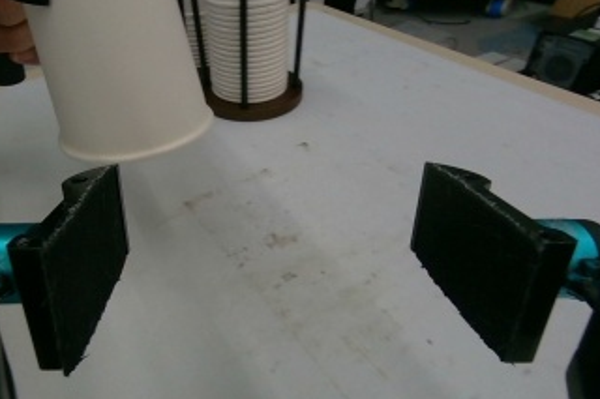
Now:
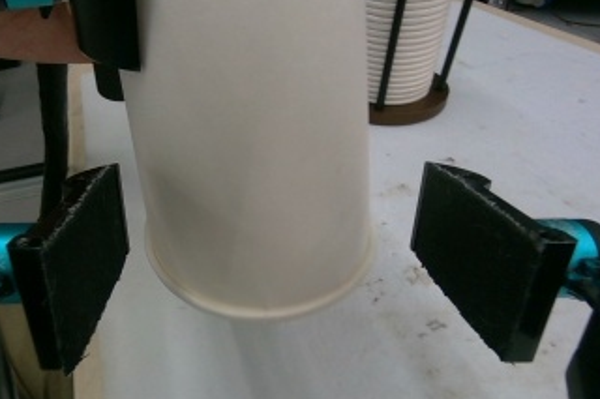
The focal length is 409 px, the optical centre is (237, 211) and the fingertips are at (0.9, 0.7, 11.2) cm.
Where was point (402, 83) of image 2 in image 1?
[259, 83]
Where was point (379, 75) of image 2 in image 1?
[239, 78]
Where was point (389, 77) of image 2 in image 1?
[247, 79]
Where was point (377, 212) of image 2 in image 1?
[243, 194]
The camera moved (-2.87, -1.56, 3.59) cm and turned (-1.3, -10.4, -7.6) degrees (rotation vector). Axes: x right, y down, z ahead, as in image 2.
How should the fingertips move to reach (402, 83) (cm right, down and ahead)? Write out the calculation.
In image 1: (259, 83)
Lens distortion: small
Corrected for the turn = (259, 83) rotated by (1.3, 10.4, 7.6) degrees = (354, 78)
Parallax in x = 354 − 402 = -48 px
Pixels from centre = 354 − 237 = 117 px
Depth = (focal length × move right − pixels from centre × move ahead) ÷ parallax = (409 × (-2.87) − 117 × 3.59) ÷ (-48) = (-1173.83 − 420.03) ÷ (-48) = -1593.86 ÷ (-48) = 33.2 cm
Right of the camera = (x − centre x) × depth ÷ focal length = (402 − 237) × 33.2 ÷ 409 = 13.4 cm
Down from the camera = (y − centre y) × depth ÷ focal length = (83 − 211) × 33.2 ÷ 409 = -10.4 cm
Offset = (right, down, depth) − fingertips = (13.4, -10.4, 33.2) − (0.9, 0.7, 11.2) = (12.5, -11.1, 22.0) cm
Between the fingers? no
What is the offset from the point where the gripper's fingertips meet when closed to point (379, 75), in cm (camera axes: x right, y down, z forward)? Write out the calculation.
In image 1: (239, 78)
Lens distortion: small
Corrected for the turn = (239, 78) rotated by (1.3, 10.4, 7.6) degrees = (333, 71)
Parallax in x = 333 − 379 = -46 px
Pixels from centre = 333 − 237 = 96 px
Depth = (focal length × move right − pixels from centre × move ahead) ÷ parallax = (409 × (-2.87) − 96 × 3.59) ÷ (-46) = (-1173.83 − 344.64) ÷ (-46) = -1518.47 ÷ (-46) = 33.0 cm
Right of the camera = (x − centre x) × depth ÷ focal length = (379 − 237) × 33.0 ÷ 409 = 11.5 cm
Down from the camera = (y − centre y) × depth ÷ focal length = (75 − 211) × 33.0 ÷ 409 = -11.0 cm
Offset = (right, down, depth) − fingertips = (11.5, -11.0, 33.0) − (0.9, 0.7, 11.2) = (10.6, -11.7, 21.8) cm
Between the fingers? no
